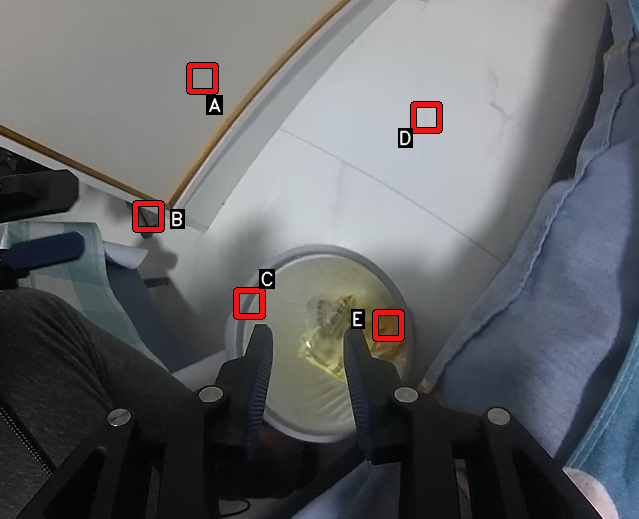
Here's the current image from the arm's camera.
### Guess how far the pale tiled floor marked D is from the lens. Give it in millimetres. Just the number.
552

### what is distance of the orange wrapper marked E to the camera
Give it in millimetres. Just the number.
446

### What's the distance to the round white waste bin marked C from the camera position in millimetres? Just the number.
337

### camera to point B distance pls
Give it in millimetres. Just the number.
785

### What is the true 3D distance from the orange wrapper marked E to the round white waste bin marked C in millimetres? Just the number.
216

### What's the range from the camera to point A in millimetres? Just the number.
455

